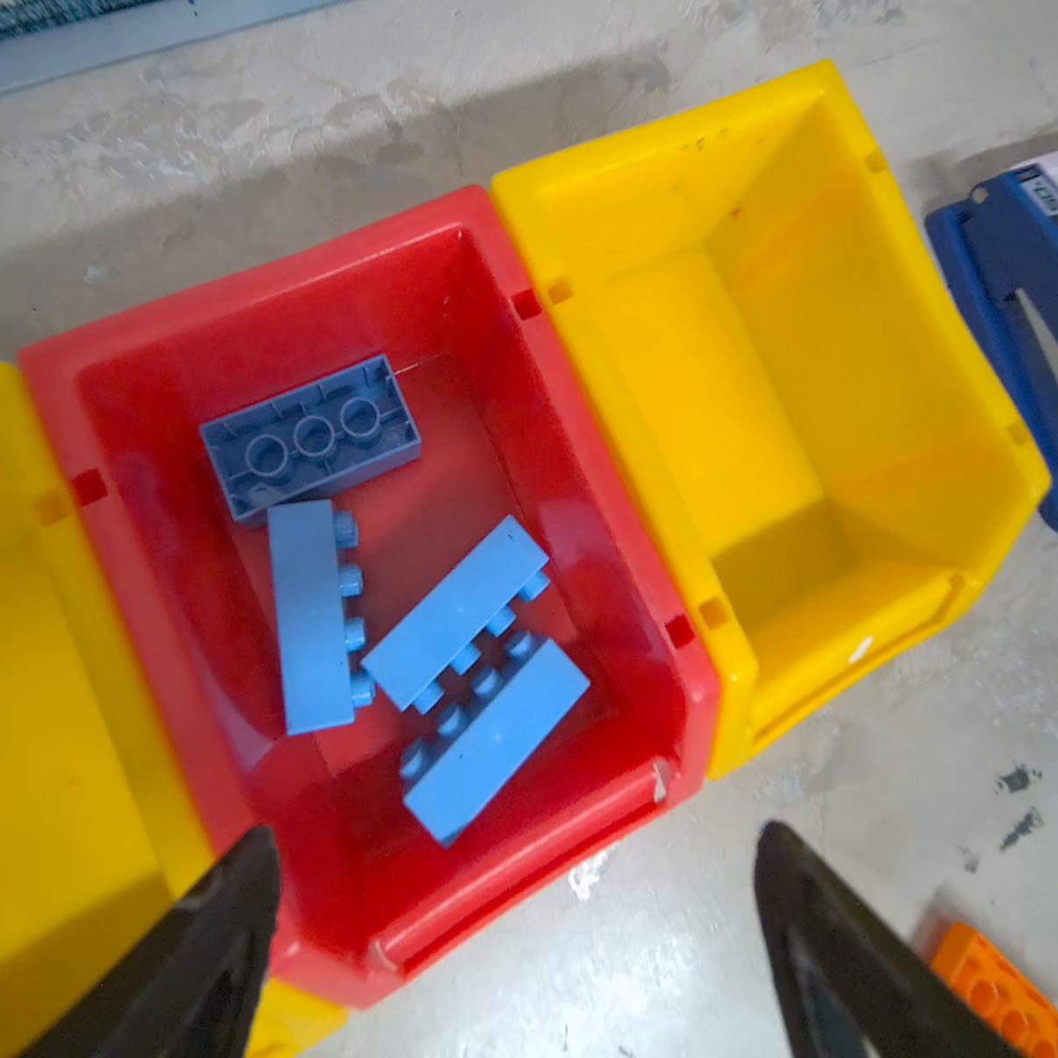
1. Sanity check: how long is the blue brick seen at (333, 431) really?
Approximately 6.4 cm
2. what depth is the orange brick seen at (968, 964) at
Approximately 22.4 cm
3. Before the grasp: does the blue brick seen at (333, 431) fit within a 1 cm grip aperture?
No
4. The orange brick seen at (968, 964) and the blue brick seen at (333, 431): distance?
Approximately 29.8 cm
